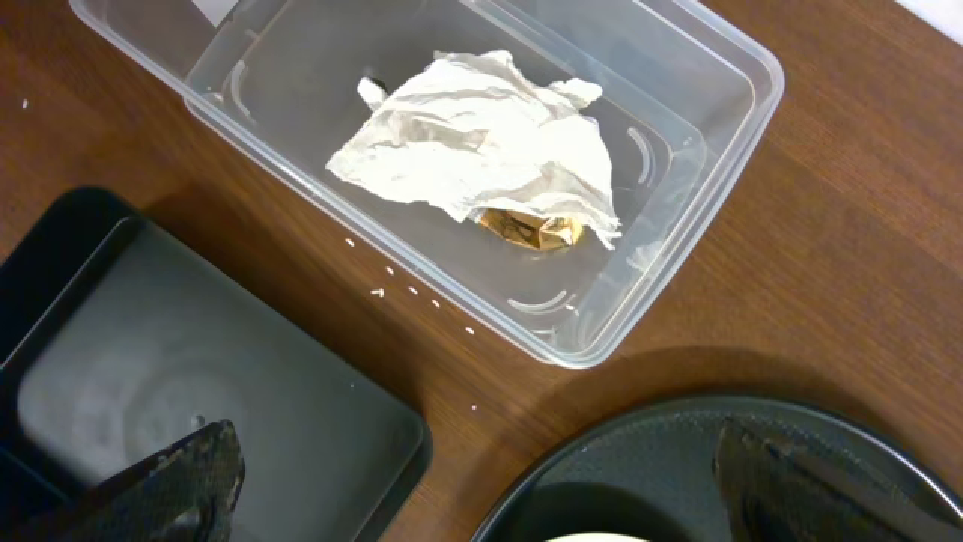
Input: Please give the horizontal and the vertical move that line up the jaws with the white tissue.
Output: Left 0.4 centimeters, then up 1.3 centimeters
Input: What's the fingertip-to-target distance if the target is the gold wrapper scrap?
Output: 21.5 centimeters
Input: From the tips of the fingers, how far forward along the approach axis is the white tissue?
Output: 22.7 centimeters
